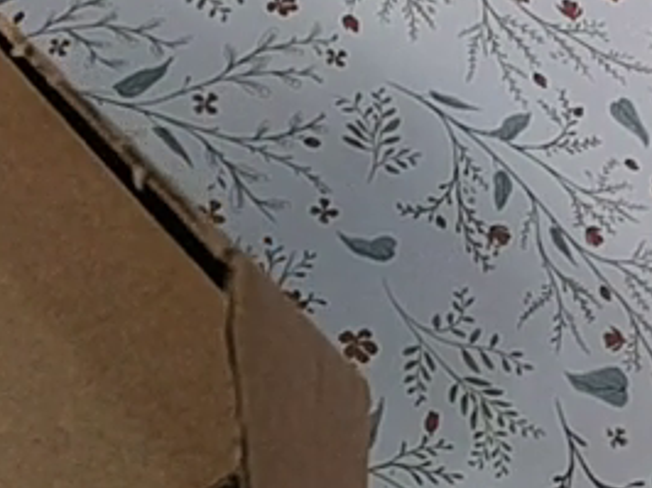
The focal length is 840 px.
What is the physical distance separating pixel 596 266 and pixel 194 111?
0.219m

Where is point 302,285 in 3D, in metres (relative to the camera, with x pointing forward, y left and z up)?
(0.385, 0.011, -0.019)

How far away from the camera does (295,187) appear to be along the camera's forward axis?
1.332 feet

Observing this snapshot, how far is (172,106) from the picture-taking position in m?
0.415

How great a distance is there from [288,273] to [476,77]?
0.522 feet

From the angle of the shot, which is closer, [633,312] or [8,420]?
[8,420]

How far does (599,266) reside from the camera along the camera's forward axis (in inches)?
16.26

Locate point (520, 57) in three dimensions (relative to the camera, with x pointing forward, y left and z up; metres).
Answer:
(0.461, -0.111, 0.106)

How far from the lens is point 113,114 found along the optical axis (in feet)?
1.342

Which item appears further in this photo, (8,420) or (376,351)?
(376,351)

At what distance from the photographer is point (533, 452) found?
0.367 m

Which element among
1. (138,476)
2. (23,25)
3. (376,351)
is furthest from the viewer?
(23,25)

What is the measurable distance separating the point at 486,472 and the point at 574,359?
7.3 cm

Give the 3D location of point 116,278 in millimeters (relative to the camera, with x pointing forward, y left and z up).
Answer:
(145, 37, -6)

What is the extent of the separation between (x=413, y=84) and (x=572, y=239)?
0.385ft

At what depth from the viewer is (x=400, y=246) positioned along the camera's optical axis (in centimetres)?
40.1

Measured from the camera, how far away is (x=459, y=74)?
449 mm

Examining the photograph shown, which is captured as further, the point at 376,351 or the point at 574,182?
the point at 574,182

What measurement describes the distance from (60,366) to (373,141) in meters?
0.304

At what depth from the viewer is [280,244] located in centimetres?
39.3

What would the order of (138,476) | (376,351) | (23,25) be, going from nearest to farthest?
(138,476) < (376,351) < (23,25)

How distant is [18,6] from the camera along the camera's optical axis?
0.430m

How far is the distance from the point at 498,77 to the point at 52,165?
33.9 centimetres
